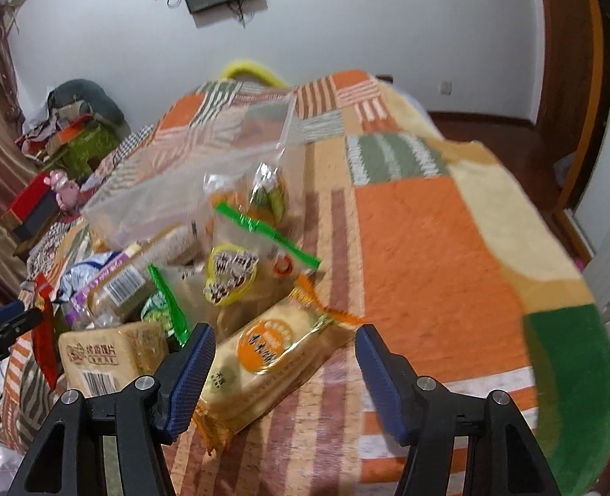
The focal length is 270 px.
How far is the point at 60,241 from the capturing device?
632 millimetres

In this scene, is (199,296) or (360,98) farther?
(360,98)

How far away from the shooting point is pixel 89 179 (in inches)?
38.65

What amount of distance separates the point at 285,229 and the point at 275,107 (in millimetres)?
181

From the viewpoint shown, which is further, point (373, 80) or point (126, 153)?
point (126, 153)

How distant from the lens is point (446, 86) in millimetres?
1365

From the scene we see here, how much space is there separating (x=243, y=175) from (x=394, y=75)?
1.632 meters

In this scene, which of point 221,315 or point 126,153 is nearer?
point 221,315

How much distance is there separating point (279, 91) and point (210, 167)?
0.710 metres

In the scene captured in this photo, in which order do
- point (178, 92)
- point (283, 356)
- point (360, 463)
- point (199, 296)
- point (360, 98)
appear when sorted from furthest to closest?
1. point (178, 92)
2. point (360, 98)
3. point (199, 296)
4. point (283, 356)
5. point (360, 463)

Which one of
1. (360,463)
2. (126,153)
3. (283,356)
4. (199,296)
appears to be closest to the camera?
(360,463)

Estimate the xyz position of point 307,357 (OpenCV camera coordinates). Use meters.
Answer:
(0.002, 0.056, 0.132)

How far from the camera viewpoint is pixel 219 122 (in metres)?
0.323

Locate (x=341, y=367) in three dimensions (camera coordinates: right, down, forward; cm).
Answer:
(2.0, 6.2, 13.3)

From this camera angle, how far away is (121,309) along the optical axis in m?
0.168

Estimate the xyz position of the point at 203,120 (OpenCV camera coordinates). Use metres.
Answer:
(-0.269, -0.350, 0.646)

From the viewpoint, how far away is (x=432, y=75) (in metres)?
1.315

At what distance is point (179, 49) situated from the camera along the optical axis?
113.8 cm

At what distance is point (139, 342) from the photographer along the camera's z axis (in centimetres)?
11.9

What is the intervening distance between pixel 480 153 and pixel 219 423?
376mm

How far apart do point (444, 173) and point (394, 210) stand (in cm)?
7.3

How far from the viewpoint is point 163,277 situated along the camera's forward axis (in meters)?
0.152

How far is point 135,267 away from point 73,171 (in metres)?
1.676
